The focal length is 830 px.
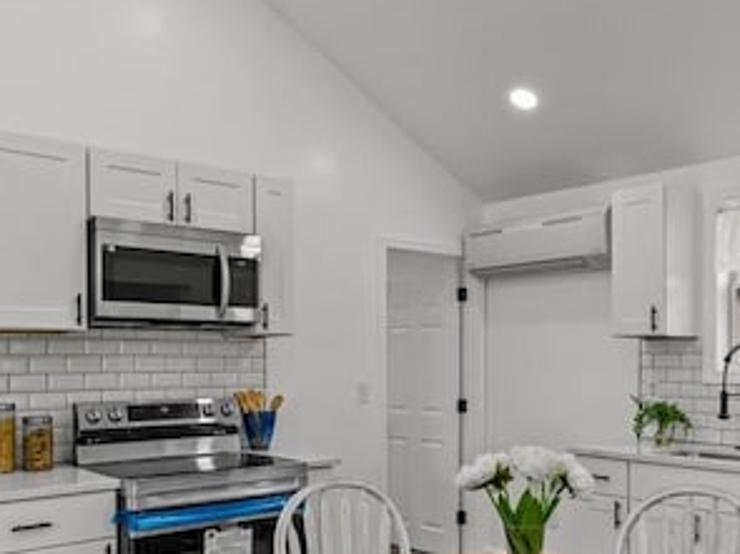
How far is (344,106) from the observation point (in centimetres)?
484

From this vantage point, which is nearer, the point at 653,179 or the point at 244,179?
the point at 244,179

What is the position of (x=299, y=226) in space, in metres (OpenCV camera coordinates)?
(-0.38, -0.26, 4.56)

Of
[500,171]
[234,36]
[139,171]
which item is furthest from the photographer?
[500,171]

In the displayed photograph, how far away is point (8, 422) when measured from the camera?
10.9 feet

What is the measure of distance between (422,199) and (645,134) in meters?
1.39

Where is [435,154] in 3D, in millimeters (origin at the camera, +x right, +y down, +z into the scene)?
(409, -754, 5242)

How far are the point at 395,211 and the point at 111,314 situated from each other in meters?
2.09

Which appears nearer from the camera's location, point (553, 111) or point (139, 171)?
point (139, 171)

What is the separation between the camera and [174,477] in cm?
311

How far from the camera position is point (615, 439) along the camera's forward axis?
4.63 meters

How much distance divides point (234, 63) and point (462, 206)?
1.80 meters

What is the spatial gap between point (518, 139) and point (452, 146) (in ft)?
1.47

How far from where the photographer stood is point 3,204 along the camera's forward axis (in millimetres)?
3195

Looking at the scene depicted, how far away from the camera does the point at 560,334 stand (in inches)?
197

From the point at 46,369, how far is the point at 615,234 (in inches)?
115

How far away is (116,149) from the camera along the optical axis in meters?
3.88

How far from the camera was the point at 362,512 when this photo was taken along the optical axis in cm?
273

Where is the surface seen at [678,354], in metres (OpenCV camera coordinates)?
(1.66, 0.42, 4.41)

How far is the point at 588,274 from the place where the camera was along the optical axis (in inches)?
192

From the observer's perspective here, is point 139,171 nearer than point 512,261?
Yes

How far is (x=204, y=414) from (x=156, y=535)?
98 cm

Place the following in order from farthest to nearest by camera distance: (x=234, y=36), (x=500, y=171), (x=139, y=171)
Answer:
(x=500, y=171) > (x=234, y=36) > (x=139, y=171)
